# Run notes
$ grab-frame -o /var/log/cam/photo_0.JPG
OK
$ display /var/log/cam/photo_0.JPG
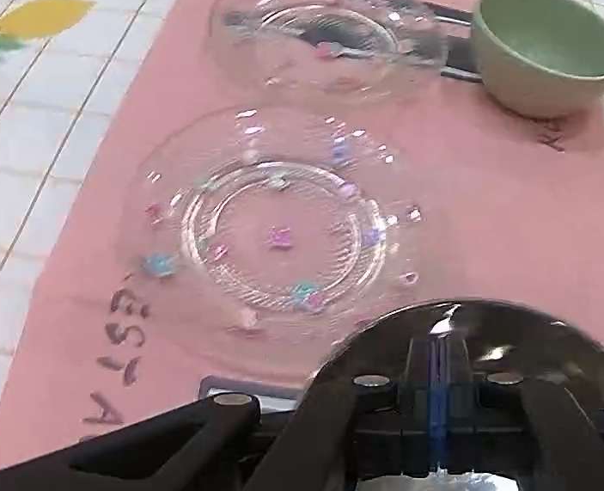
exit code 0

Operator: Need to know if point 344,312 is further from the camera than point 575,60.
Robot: No.
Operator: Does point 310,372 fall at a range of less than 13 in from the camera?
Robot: Yes.
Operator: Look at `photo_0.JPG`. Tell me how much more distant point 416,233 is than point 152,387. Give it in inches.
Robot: 2.3 in.
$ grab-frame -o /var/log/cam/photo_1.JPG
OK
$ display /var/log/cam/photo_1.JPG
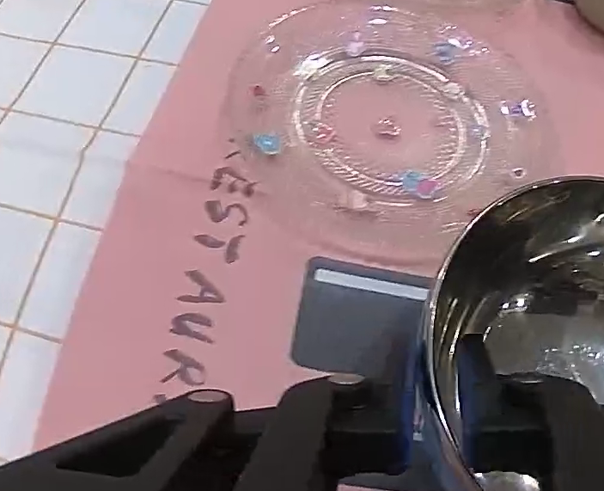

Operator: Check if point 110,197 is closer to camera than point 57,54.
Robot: Yes.
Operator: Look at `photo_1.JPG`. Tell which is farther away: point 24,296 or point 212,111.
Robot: Point 212,111.
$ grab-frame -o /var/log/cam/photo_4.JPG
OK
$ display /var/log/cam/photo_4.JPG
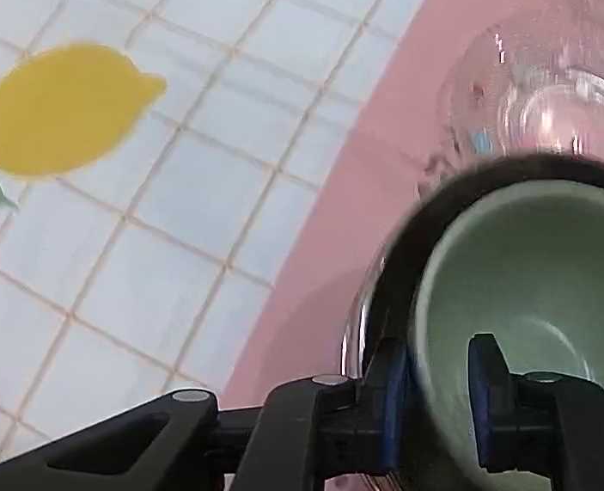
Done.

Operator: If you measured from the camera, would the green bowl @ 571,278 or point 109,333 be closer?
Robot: The green bowl @ 571,278.
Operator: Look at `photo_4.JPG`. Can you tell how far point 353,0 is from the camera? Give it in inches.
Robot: 12.9 in.
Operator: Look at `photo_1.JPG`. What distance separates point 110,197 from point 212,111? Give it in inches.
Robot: 2.5 in.
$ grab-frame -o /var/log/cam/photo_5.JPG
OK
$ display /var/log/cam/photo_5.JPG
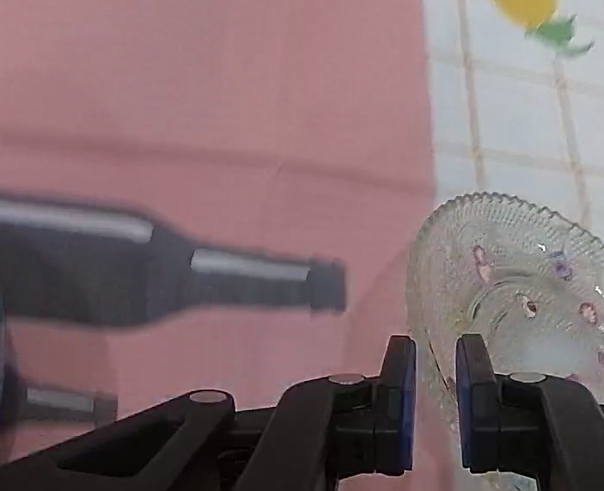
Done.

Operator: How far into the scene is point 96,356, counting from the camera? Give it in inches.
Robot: 8.1 in.
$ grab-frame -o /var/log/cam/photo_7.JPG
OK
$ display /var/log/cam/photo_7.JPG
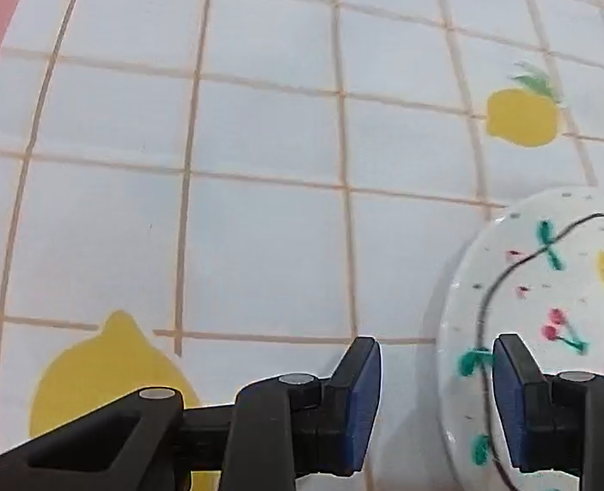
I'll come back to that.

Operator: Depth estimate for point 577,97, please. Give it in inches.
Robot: 10.0 in.
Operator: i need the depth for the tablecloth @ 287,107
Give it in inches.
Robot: 8.4 in.
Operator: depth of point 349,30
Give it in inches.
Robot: 9.3 in.
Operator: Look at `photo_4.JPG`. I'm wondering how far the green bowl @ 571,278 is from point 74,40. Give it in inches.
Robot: 10.3 in.
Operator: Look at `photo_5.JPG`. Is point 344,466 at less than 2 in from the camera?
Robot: No.
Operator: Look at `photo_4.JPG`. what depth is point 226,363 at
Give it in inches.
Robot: 10.0 in.
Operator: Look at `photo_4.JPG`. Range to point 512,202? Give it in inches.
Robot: 6.7 in.
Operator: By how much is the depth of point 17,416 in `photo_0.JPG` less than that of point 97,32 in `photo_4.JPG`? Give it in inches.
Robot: 2.7 in.
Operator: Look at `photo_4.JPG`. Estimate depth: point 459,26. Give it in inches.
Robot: 12.8 in.
